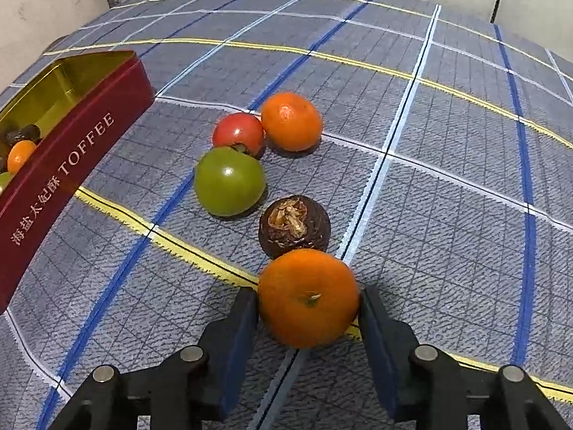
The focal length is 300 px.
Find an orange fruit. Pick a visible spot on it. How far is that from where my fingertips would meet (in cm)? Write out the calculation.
Where the fingertips would meet: pixel (308, 301), depth ≈ 12.9 cm
Orange fruit: pixel (307, 291), depth ≈ 10.4 cm
Ahead = object depth − fingertip depth = 10.4 − 12.9 = -2.5 cm
Right of the fingertips ≈ -0.1 cm
Down from the fingertips ≈ -1.1 cm
Total distance = √(ahead² + right² + down²) = √((-2.5)² + (-0.1)² + (-1.1)²) = 2.7 cm
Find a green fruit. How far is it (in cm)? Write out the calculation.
Location: (227, 178)
Opposite edges: (213, 215), (241, 152)
Span in pixels = √((241 − 213)² + (215 − 152)²) = 69 px
Physical span ≈ 3.5 cm
Depth = focal length × physical span / span in pixels = 300 × 3.5 / 69 = 15.2 cm
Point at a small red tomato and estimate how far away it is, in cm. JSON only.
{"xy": [238, 128], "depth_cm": 16.5}
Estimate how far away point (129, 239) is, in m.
0.156
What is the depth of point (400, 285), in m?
0.140
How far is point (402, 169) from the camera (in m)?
0.180
